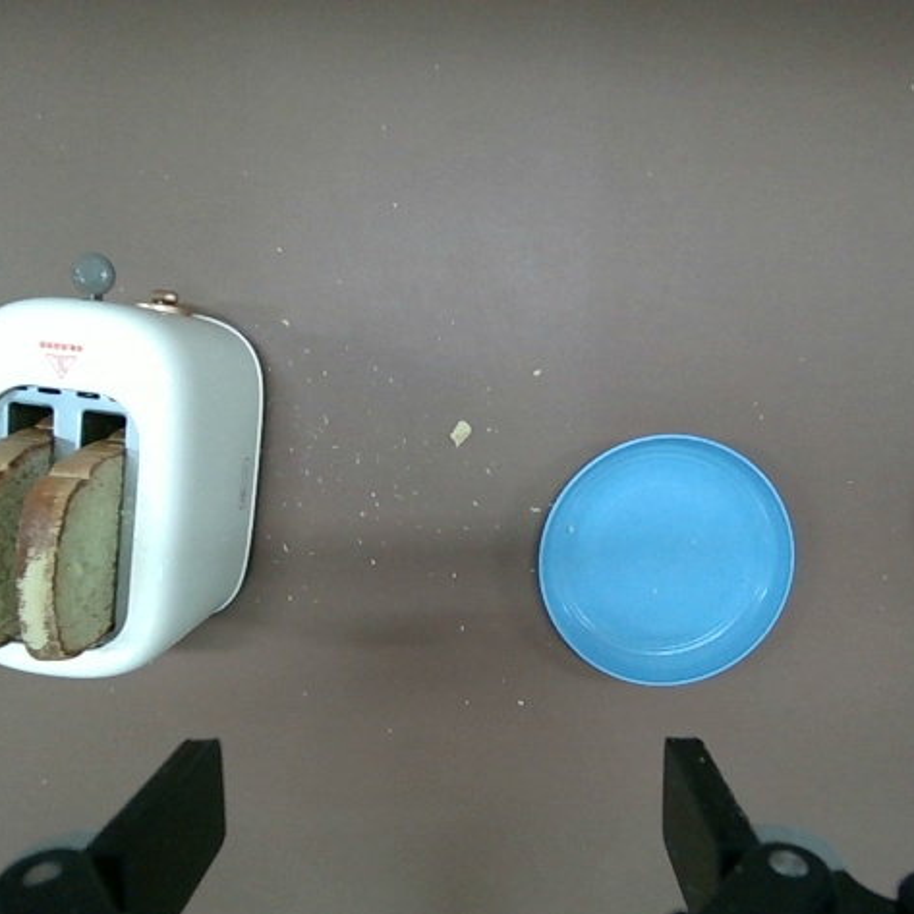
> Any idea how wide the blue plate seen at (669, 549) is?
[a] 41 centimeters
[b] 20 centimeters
b
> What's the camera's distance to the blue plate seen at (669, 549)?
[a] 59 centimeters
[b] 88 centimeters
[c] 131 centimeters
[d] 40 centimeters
a
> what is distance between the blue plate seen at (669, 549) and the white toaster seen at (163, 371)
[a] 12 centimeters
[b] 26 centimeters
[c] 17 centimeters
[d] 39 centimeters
d
